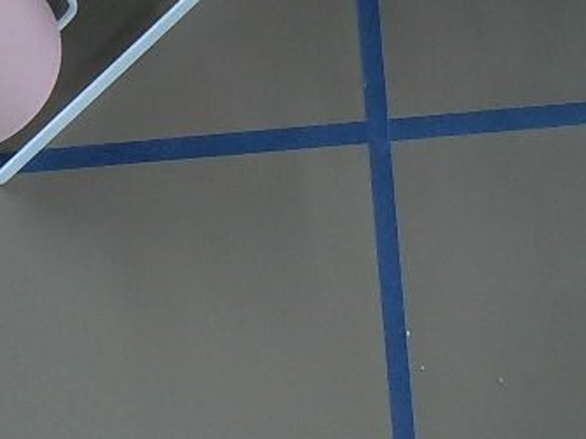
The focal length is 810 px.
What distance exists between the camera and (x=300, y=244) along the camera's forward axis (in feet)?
1.19

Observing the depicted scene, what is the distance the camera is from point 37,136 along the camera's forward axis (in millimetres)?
358

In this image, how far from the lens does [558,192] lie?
1.193 ft

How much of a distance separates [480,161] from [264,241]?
10.2 cm

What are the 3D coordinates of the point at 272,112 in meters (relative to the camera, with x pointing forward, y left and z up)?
(0.364, 0.009, 0.047)

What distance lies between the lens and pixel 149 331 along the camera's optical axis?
1.175 feet

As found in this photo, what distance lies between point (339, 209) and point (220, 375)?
0.09 m

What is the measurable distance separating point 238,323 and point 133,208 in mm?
69

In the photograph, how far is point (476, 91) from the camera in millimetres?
366

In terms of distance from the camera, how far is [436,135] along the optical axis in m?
0.36

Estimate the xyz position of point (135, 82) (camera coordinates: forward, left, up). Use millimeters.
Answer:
(365, 70, 60)

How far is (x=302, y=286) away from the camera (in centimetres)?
36.0

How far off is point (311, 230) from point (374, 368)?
0.222ft

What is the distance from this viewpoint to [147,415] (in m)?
0.36

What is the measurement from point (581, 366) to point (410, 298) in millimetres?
82

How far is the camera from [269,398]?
35.7cm

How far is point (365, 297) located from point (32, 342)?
0.491 feet

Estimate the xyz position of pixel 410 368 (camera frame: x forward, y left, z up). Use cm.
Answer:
(35.9, -5.3, -6.7)
